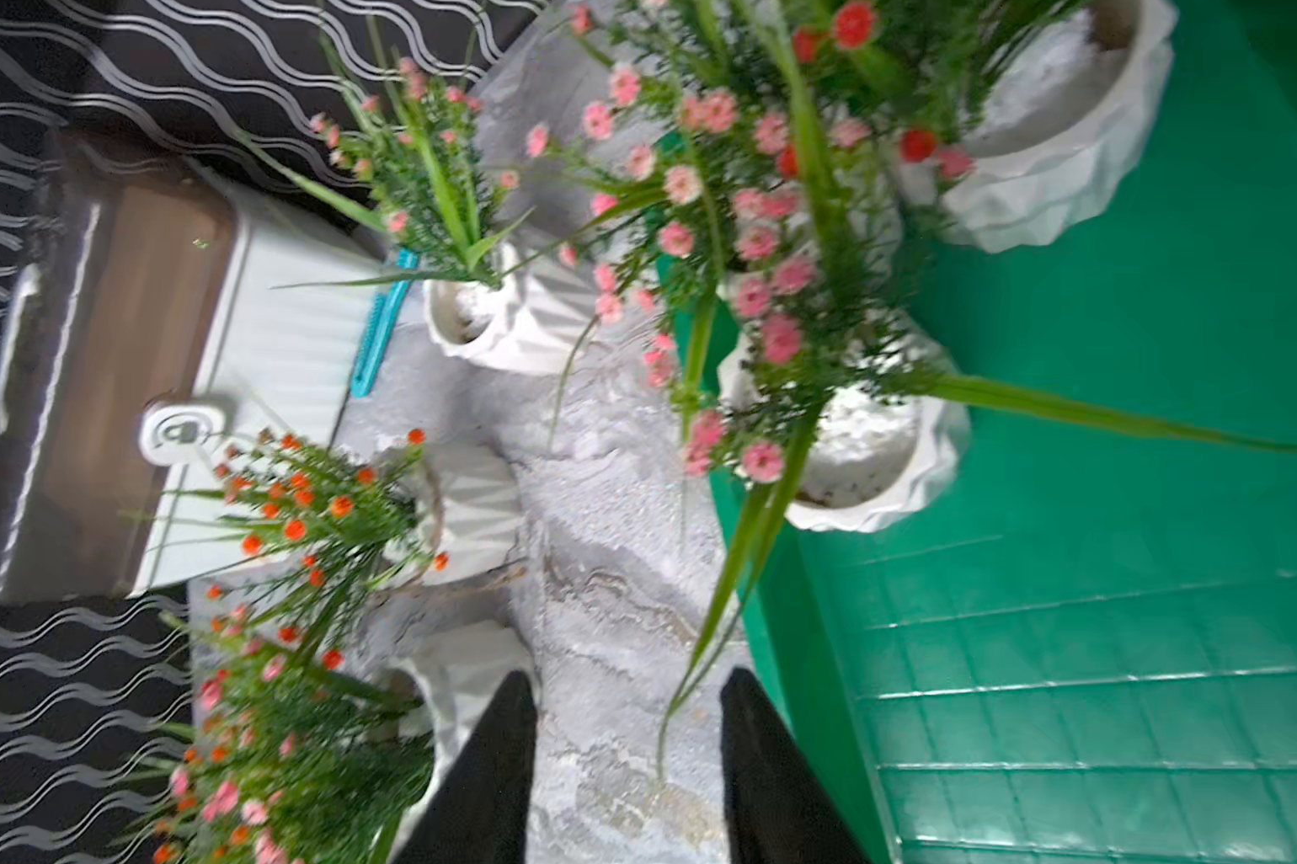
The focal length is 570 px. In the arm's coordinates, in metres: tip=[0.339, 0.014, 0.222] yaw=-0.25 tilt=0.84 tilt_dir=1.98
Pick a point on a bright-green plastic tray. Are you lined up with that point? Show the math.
Bright-green plastic tray: pixel (1118, 669)
Where the gripper would land, going straight down: (885, 568)
Gap right in the image ≈ 0.083 m
Gap up in the image ≈ -0.028 m
Image right, in the arm's axes = (cos(yaw), sin(yaw)) = (cos(-0.25), sin(-0.25)) = (0.969, -0.247)
Image up, in the arm's axes = (-sin(yaw), cos(yaw)) = (0.247, 0.969)
Move = gap right * image right + gap up * image up = 0.083 * (0.969, -0.247) + (-0.028) * (0.247, 0.969) = (0.074, -0.048) m
New position = tip + move = (0.339, 0.014) + (0.074, -0.048) = (0.413, -0.034) m
Distance to move = sqrt(0.074^2 + (-0.048)^2) = 0.088 m
Lined up (within 0.02 m)? 0.088 >= 0.02, so no
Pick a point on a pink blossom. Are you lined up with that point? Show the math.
Pink blossom: pixel (765, 458)
Where the gripper would land, going straight down: (885, 568)
Gap right in the image ≈ 0.001 m
Gap up in the image ≈ 0.041 m
Image right, in the arm's axes = (cos(yaw), sin(yaw)) = (cos(-0.25), sin(-0.25)) = (0.969, -0.247)
Image up, in the arm's axes = (-sin(yaw), cos(yaw)) = (0.247, 0.969)
Move = gap right * image right + gap up * image up = 0.001 * (0.969, -0.247) + 0.041 * (0.247, 0.969) = (0.011, 0.039) m
New position = tip + move = (0.339, 0.014) + (0.011, 0.039) = (0.350, 0.053) m
Distance to move = sqrt(0.011^2 + 0.039^2) = 0.041 m
Lined up (within 0.02 m)? 0.041 >= 0.02, so no
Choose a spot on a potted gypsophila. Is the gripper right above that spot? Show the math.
Potted gypsophila: pixel (506, 300)
Where the gripper would land, going straight down: (885, 568)
Gap right in the image ≈ -0.180 m
Gap up in the image ≈ 0.132 m
Image right, in the arm's axes = (cos(yaw), sin(yaw)) = (cos(-0.25), sin(-0.25)) = (0.969, -0.247)
Image up, in the arm's axes = (-sin(yaw), cos(yaw)) = (0.247, 0.969)
Move = gap right * image right + gap up * image up = -0.180 * (0.969, -0.247) + 0.132 * (0.247, 0.969) = (-0.142, 0.172) m
New position = tip + move = (0.339, 0.014) + (-0.142, 0.172) = (0.197, 0.186) m
Distance to move = sqrt((-0.142)^2 + 0.172^2) = 0.223 m
Lined up (within 0.02 m)? 0.223 >= 0.02, so no
